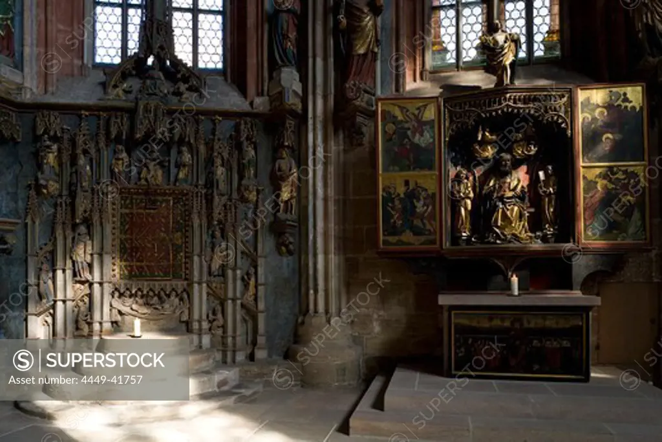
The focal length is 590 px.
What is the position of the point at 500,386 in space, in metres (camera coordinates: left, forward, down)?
(-2.02, 6.99, 1.97)

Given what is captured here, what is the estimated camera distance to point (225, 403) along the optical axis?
7.51m

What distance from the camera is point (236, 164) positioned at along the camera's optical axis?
9.30 metres

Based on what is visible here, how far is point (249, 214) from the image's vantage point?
30.5 ft

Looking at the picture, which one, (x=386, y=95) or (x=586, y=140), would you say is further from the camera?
(x=386, y=95)

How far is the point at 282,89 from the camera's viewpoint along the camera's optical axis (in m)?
8.84

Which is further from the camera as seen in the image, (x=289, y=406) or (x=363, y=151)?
(x=363, y=151)

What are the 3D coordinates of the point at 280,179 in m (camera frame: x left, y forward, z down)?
(0.78, 9.12, -0.64)

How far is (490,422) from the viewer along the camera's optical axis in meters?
6.17

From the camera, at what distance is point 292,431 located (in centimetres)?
642

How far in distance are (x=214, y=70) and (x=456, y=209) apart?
4.76m

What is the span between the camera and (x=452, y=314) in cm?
748

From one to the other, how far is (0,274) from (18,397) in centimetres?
187

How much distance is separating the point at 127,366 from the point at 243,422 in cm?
198

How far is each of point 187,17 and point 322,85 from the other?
2828 millimetres

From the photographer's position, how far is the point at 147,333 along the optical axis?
28.8 feet

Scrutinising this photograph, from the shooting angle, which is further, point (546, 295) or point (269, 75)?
point (269, 75)

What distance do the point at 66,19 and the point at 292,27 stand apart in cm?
367

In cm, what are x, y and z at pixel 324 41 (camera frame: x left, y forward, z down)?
(11, 919, -280)

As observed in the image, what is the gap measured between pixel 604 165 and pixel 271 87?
492 centimetres

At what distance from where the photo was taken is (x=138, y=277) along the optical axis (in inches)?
353
